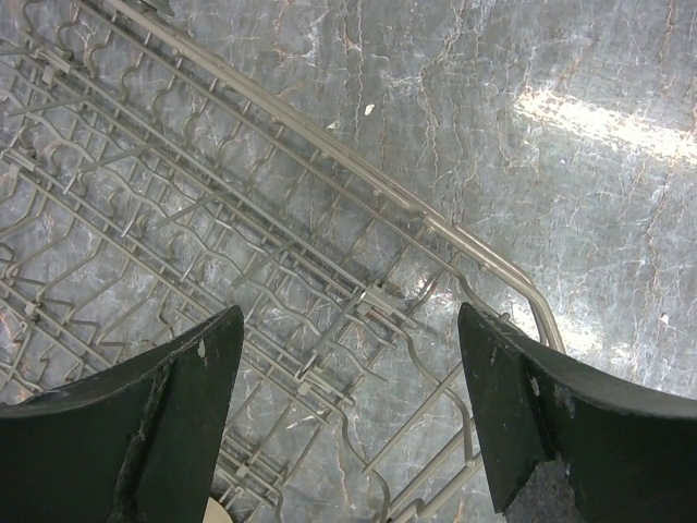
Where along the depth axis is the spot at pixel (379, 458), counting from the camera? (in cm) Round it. About 35 cm from the camera.
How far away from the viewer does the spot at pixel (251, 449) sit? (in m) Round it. 0.36 m from the camera.
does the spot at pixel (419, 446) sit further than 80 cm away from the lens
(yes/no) No.
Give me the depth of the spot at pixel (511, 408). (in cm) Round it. Roughly 10 cm from the viewpoint.
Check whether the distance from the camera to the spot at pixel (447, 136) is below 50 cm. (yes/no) Yes.
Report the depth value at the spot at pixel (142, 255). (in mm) It's roughly 341 mm from the lens.
